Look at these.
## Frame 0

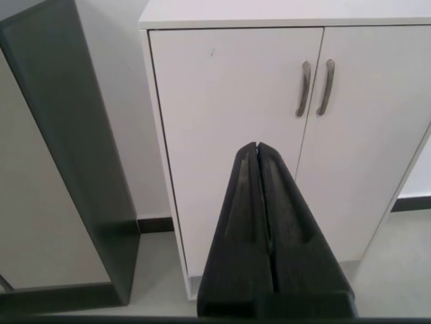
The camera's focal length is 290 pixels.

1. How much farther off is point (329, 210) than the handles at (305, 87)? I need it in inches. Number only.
7.8
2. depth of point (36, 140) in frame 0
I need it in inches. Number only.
18.7
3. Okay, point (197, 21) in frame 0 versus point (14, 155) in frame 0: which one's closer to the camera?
point (197, 21) in frame 0
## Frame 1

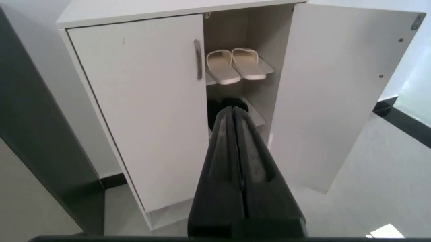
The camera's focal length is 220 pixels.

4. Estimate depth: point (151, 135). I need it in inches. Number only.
21.7
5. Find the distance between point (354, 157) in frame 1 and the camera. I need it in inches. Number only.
41.5
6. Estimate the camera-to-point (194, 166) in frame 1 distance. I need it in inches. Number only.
26.6
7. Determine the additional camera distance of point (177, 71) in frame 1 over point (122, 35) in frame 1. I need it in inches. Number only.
3.1
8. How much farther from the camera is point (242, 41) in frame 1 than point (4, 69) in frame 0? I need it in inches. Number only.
13.7
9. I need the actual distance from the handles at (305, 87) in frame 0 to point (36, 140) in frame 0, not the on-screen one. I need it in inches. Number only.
16.9
